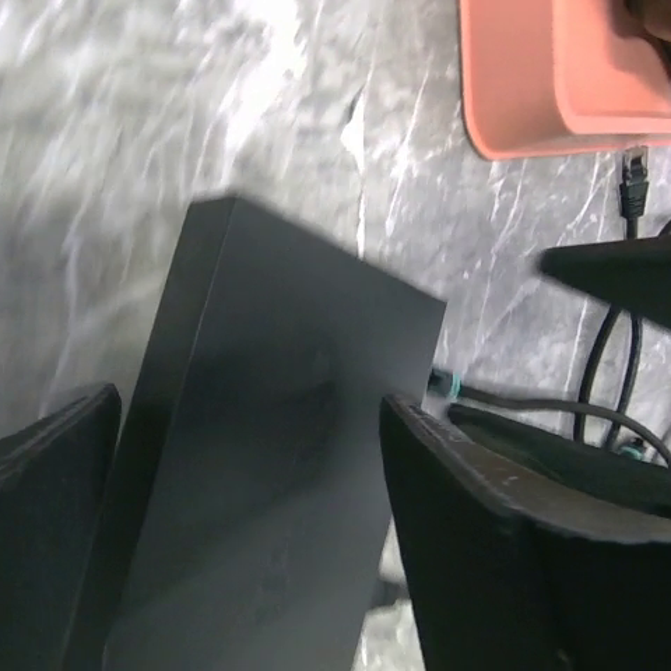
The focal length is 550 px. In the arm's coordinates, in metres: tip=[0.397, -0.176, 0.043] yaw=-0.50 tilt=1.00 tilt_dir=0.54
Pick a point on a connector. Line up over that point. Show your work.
Connector: at (632, 188)
Spot straight below the gripper: (244, 403)
Offset right in the image: about 0.294 m
Offset up in the image: about 0.099 m
Image right, in the arm's axes = (cos(yaw), sin(yaw)) = (cos(-0.50), sin(-0.50)) = (0.878, -0.479)
Image up, in the arm's axes = (-sin(yaw), cos(yaw)) = (0.479, 0.878)
Move = offset right * image right + offset up * image up = 0.294 * (0.878, -0.479) + 0.099 * (0.479, 0.878) = (0.306, -0.054) m
New position = tip + move = (0.397, -0.176) + (0.306, -0.054) = (0.703, -0.230) m
Distance to move = sqrt(0.306^2 + (-0.054)^2) = 0.311 m
Lined up already (within 0.02 m)? 0.311 >= 0.02, so no
